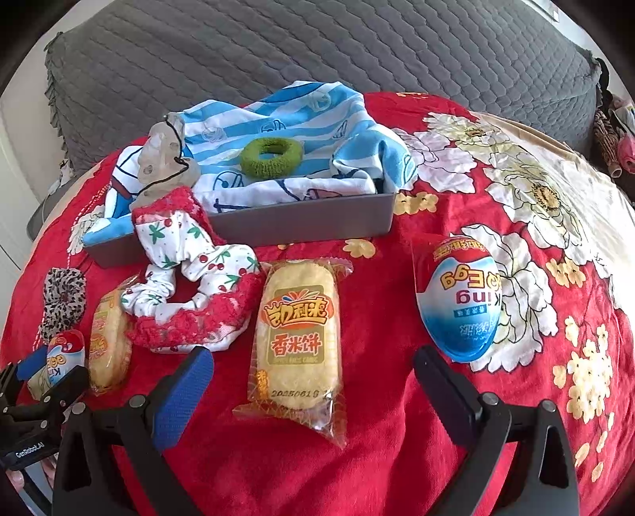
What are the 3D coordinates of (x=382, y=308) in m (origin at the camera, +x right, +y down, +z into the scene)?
(0.038, 0.018, 0.134)

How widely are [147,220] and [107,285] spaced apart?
5.13 inches

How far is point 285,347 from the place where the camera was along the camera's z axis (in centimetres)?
10.7

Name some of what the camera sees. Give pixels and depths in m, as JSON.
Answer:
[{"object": "crinkly-wrapped oblong rice cake", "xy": [296, 341], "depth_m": 0.107}]

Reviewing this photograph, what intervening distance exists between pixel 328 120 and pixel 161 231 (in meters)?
0.244

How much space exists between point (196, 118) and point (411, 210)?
12.29 inches

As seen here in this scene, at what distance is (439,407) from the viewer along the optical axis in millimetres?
77

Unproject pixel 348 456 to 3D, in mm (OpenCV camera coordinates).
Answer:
(15, 83, 90)

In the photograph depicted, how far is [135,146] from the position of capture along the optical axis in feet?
0.723

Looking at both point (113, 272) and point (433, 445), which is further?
point (113, 272)

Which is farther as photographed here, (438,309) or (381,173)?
(381,173)

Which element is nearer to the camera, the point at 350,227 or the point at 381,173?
the point at 381,173

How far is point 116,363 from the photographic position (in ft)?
0.389

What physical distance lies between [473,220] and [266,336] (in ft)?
0.550

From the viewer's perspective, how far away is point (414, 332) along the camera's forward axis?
12.2 centimetres

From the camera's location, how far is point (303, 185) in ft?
0.443

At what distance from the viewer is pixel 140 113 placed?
1.303ft

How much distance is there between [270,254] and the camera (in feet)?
0.567
